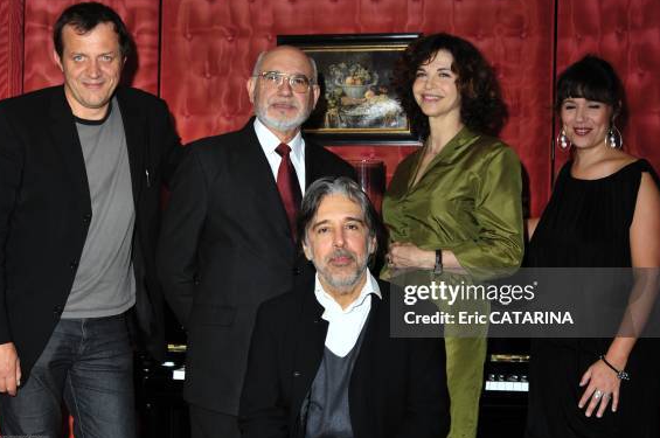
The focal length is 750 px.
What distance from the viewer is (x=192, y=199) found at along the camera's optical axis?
7.78 feet

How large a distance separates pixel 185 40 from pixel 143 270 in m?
1.77

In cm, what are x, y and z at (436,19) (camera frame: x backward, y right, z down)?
(-377, 54, -101)

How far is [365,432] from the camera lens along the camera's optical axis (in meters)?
2.05

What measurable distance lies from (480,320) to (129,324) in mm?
1215

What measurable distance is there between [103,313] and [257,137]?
78cm

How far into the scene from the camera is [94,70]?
2.44 meters

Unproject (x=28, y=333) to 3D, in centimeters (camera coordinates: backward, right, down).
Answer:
(-236, -95, 36)

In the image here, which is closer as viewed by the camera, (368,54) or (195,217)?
(195,217)

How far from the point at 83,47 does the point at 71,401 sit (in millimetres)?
1195

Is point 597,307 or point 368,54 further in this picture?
point 368,54

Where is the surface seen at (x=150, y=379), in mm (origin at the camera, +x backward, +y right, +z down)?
(-3223, -777, 692)

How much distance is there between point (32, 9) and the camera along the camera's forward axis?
393 cm

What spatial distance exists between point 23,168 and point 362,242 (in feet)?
3.61

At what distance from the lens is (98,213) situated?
2.46 m

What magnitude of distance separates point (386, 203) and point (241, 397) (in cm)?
96

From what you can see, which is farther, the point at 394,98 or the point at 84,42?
the point at 394,98

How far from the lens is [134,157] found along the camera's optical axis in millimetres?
2543

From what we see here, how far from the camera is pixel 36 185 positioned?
7.78 ft

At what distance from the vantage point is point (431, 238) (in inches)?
99.9

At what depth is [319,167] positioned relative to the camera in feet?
8.38
